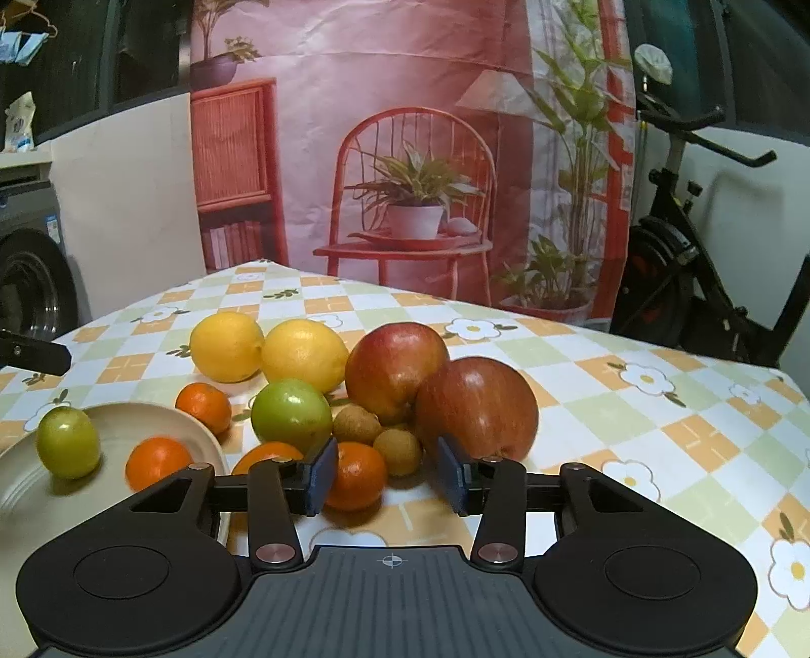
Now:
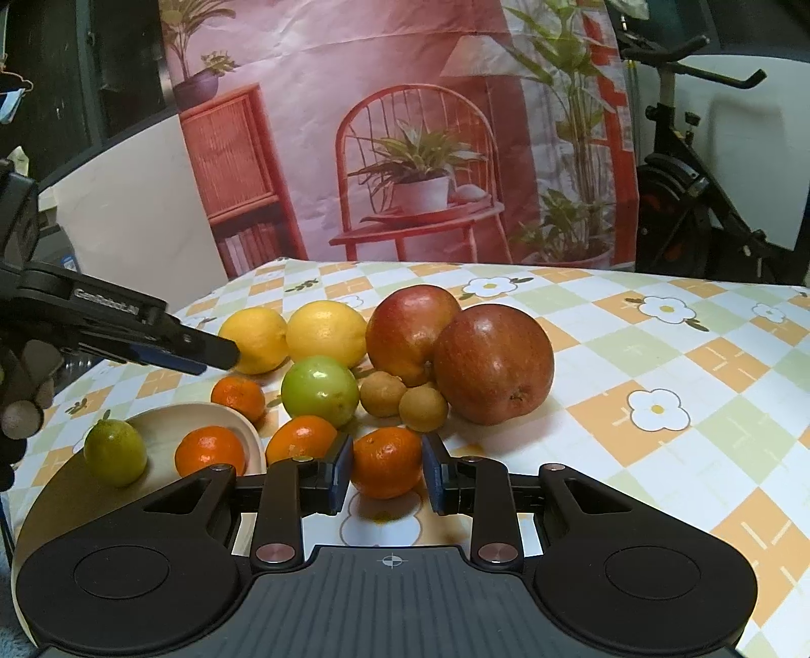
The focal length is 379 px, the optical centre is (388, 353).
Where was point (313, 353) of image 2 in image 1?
[289, 375]
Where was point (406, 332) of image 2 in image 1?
[390, 370]
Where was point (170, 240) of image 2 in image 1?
[155, 219]
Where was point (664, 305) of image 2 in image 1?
[644, 375]
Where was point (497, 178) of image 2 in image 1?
[491, 216]
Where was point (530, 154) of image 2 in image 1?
[528, 198]
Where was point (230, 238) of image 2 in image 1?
[215, 229]
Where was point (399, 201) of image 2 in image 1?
[390, 222]
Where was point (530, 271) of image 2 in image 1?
[514, 319]
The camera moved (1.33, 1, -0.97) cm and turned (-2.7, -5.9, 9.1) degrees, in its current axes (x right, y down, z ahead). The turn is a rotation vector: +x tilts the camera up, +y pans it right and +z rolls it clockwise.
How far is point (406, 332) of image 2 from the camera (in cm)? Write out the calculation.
Match in image 1: (390, 370)
Lens distortion: small
Corrected for the turn = (390, 370) rotated by (2.7, 5.9, -9.1) degrees = (430, 349)
Disparity in x = 430 - 406 = 24 px
Pixels from centre = 430 - 388 = 42 px
Depth = (focal length * move right - pixels from centre * move ahead) / disparity = (379 * 1.33 - 42 * (-0.97)) / 24 = (504.07 - (-40.74)) / 24 = 544.81 / 24 = 22.7 cm
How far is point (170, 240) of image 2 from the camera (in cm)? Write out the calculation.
Match in image 1: (155, 219)
Lens distortion: too large to triangulate
Depth: about 105.8 cm
